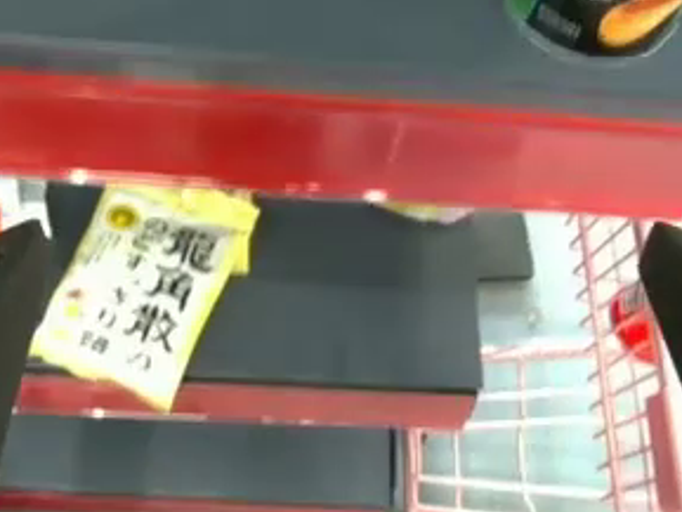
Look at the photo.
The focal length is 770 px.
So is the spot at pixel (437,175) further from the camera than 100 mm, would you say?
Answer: Yes
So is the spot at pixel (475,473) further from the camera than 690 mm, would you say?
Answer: Yes
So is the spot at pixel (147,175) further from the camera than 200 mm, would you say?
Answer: Yes
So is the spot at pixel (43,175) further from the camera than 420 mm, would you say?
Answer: No
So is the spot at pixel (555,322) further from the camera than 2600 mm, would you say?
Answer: No
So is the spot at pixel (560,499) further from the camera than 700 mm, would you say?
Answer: Yes
